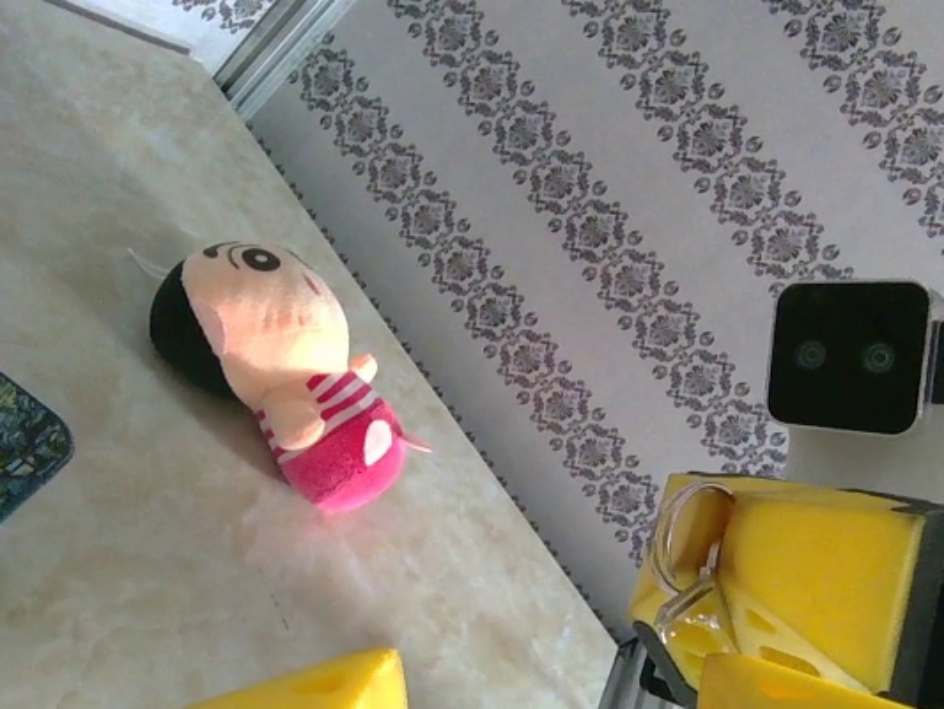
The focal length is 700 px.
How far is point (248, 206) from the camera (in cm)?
59.4
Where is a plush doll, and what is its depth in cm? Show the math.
Location: (248, 323)
Edges: (184, 260), (400, 473)
Size in the image = √((400 - 184)² + (473 - 260)²) = 303 px
Real size ≈ 17.3 cm
Distance = focal length × real size / size in the image = 700 × 17.3 / 303 = 40.0 cm
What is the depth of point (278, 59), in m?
0.716
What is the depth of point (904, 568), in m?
0.122
